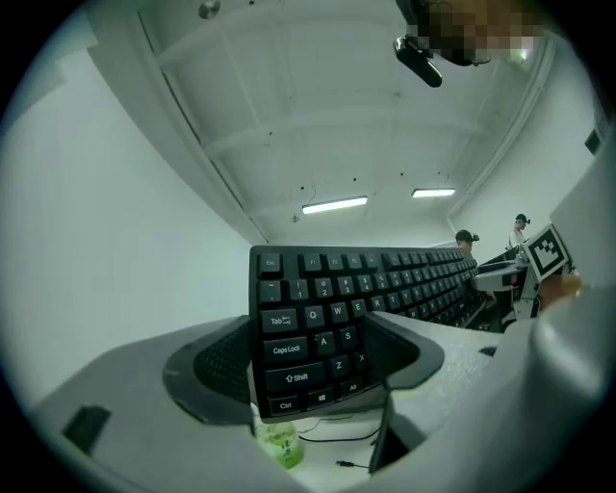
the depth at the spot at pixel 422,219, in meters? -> 3.595 m.
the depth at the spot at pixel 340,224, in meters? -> 3.898 m.
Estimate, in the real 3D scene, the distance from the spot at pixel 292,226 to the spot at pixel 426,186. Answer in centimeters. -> 365.2 cm.
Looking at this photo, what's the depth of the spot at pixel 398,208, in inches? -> 135.8 in.
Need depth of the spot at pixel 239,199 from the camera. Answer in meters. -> 2.759 m.
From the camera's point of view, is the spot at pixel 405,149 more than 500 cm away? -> No.
